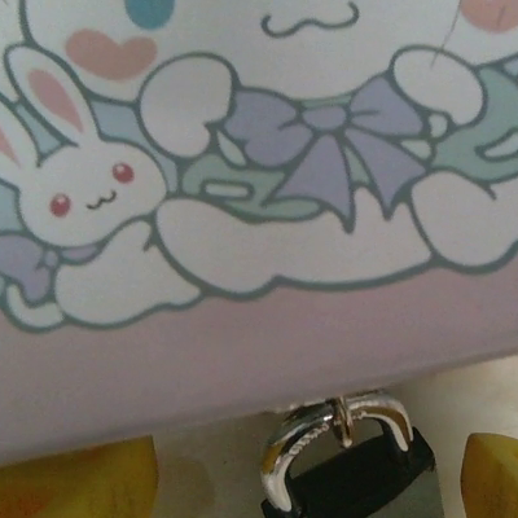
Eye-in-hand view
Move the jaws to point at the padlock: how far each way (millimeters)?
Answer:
right 9 / down 6
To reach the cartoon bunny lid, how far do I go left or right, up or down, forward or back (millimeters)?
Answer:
left 9 / up 57 / back 20
